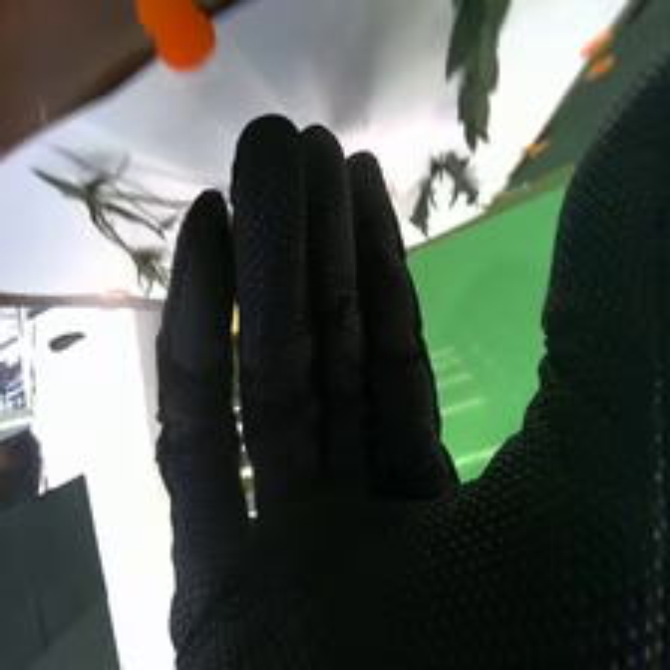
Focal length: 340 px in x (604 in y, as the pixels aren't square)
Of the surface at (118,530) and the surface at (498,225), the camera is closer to the surface at (498,225).
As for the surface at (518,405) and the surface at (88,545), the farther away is the surface at (518,405).
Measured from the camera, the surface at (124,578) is 2.8 meters away.
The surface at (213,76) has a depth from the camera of 0.1 meters.
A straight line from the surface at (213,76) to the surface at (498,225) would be 1.3 meters long.
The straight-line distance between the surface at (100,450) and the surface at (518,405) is 3.2 meters.
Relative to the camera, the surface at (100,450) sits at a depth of 2.8 meters.
